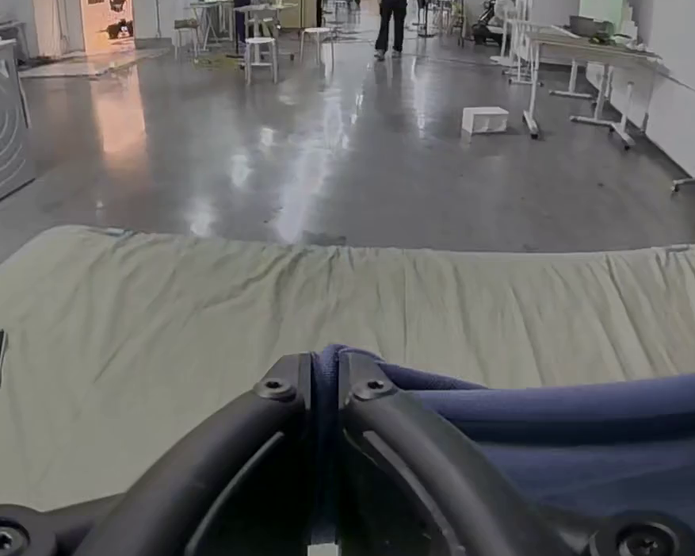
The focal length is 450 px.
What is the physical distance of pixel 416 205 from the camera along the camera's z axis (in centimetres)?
218.3

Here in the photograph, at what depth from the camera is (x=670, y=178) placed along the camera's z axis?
8.012 ft

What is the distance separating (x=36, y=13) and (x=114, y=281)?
22.617 feet

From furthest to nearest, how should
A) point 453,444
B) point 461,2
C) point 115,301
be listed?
1. point 461,2
2. point 115,301
3. point 453,444

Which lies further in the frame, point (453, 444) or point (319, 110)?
point (319, 110)

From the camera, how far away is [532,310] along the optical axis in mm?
826

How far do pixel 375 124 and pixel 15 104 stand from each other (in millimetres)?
2443

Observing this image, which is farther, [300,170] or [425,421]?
[300,170]

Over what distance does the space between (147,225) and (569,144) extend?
279.1cm

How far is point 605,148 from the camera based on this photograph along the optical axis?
112.47 inches

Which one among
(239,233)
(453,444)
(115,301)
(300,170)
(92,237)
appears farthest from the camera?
(300,170)

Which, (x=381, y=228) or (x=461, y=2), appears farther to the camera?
(x=461, y=2)

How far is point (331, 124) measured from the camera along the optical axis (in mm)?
3192

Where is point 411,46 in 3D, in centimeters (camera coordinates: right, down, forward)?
(96.0, -324.6, 578.4)

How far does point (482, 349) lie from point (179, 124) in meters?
3.123

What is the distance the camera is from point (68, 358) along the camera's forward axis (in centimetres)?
68.1

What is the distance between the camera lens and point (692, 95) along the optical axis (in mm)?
2220

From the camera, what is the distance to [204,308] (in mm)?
817

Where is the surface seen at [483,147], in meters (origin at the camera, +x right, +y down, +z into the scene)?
(0.918, -0.832, 2.831)

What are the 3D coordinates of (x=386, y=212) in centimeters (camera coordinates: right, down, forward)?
(18.6, -30.6, 213.7)

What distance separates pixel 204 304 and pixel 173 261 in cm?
17.1

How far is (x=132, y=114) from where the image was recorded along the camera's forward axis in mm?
3355

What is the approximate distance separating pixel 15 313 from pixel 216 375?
451 millimetres
